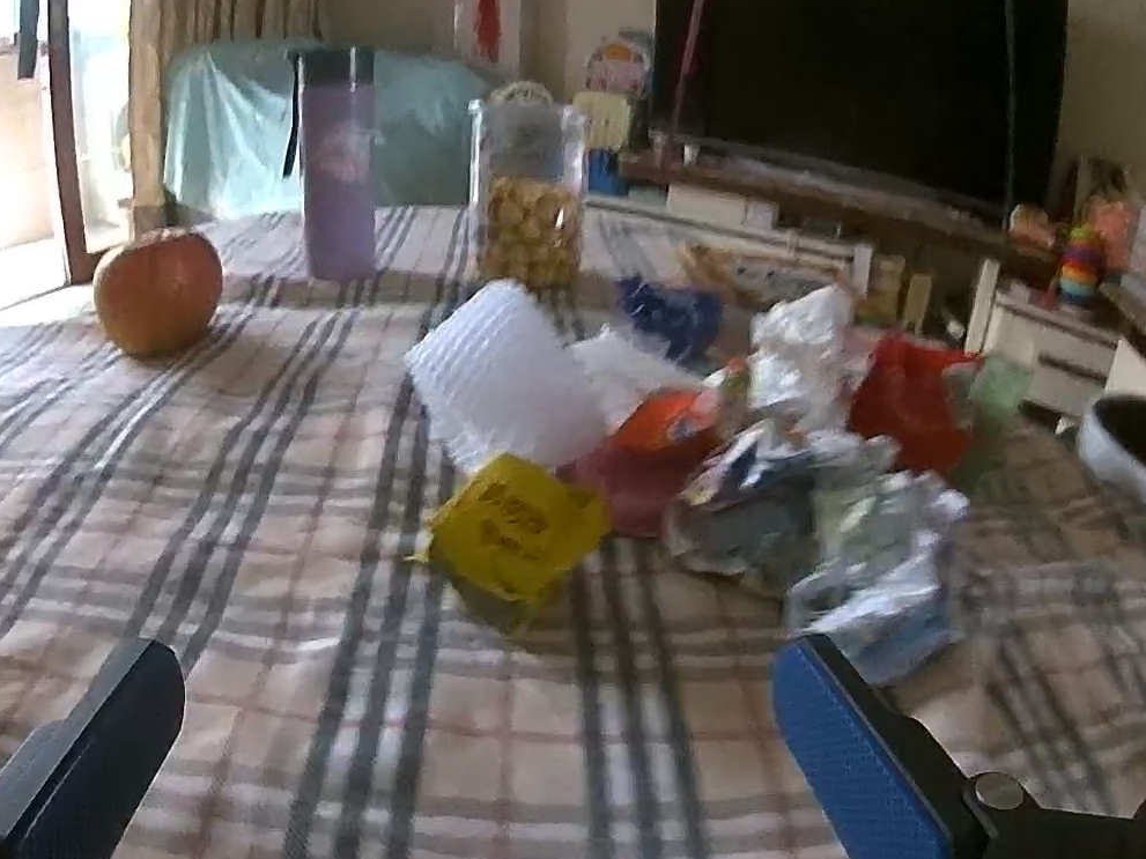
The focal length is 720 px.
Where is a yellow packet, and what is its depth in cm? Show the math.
Position in the image: (518, 532)
Endpoints: (466, 483), (567, 577)
Apparent span = √((567 − 466)² + (577 − 483)²) = 138 px
Physical span ≈ 4.3 cm
Depth = focal length × physical span / apparent span = 720 × 4.3 / 138 = 22.4 cm
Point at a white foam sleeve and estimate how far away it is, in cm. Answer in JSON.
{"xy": [507, 387], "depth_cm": 27.5}
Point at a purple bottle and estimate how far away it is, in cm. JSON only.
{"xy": [339, 168], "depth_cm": 53.4}
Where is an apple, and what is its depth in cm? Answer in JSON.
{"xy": [156, 289], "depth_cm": 42.0}
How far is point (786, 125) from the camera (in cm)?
172.4
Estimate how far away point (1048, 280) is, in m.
1.364
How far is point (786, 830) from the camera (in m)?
0.160
